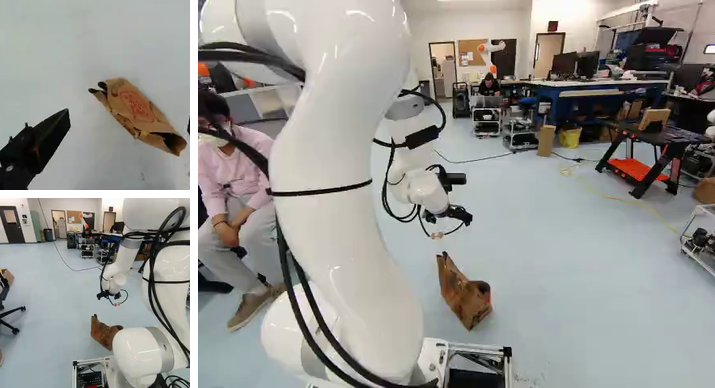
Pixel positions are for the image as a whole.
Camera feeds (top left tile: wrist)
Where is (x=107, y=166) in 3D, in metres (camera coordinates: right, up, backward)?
(0.073, -0.380, -0.856)

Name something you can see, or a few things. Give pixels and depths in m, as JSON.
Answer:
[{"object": "bag", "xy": [139, 113], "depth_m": 0.600}]

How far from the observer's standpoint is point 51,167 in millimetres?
925

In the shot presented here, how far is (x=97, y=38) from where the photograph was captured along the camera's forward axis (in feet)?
3.122

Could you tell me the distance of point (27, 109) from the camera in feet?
3.245

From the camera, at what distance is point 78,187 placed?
87.7 cm

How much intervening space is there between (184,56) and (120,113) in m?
0.608

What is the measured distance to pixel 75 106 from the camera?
935 millimetres

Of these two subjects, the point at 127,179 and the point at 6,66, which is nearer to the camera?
the point at 127,179

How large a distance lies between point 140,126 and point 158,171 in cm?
45.2

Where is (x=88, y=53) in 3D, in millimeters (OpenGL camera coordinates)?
(-38, 261, -953)

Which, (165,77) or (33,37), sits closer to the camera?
(165,77)

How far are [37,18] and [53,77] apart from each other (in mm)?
417

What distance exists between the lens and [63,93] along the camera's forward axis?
0.958 m

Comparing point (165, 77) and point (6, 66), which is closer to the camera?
point (165, 77)

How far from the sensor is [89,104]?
3.016 ft

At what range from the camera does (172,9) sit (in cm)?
86.2

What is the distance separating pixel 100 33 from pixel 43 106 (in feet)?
1.818
